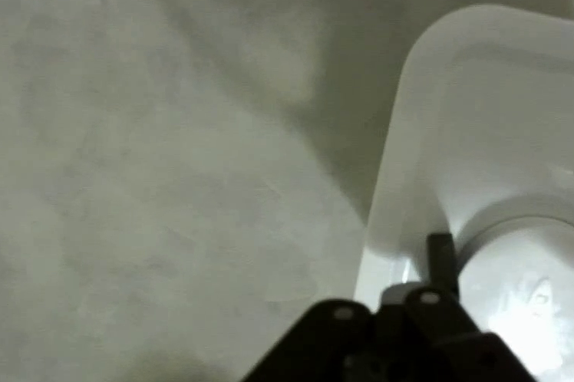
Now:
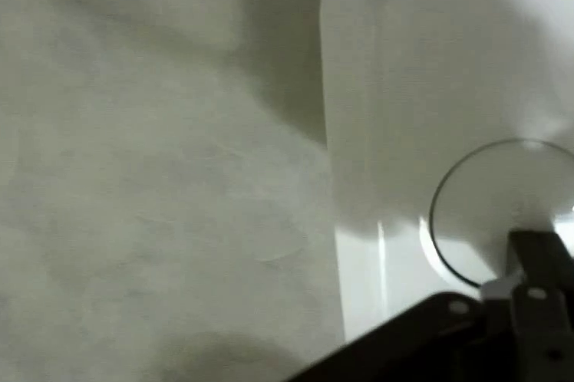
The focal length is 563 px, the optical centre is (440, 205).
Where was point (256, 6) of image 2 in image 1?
[337, 68]
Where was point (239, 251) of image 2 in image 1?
[247, 283]
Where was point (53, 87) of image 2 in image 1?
[136, 90]
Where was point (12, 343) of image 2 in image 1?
[1, 317]
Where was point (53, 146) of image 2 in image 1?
[115, 142]
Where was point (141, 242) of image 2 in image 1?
[160, 250]
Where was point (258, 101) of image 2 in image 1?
[312, 150]
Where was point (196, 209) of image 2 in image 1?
[221, 233]
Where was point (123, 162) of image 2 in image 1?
[172, 172]
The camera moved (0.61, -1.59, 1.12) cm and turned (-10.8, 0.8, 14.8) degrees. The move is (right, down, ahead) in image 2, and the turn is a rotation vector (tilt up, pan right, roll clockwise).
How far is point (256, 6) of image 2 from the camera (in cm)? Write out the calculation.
Same point in image 1: (337, 68)
Lens distortion: small
With the camera's turn undone = (337, 68) rotated by (10.8, -0.8, -14.8) degrees = (274, -16)
Parallax in y = -16 - 6 = -22 px
Pixels from centre = -16 - 205 = -221 px
Depth = (focal length × move down - pixels from centre × move ahead) / parallax = (563 × (-1.59) - (-221) × 1.12) / (-22) = (-895.17 - (-247.52)) / (-22) = -647.65 / (-22) = 29.4 cm
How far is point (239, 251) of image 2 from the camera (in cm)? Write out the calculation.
Same point in image 1: (247, 283)
Lens distortion: small
With the camera's turn undone = (247, 283) rotated by (10.8, -0.8, -14.8) degrees = (254, 225)
Parallax in y = 225 - 251 = -26 px
Pixels from centre = 225 - 205 = 20 px
Depth = (focal length × move down - pixels from centre × move ahead) / parallax = (563 × (-1.59) - 20 × 1.12) / (-26) = (-895.17 - 22.4) / (-26) = -917.57 / (-26) = 35.3 cm
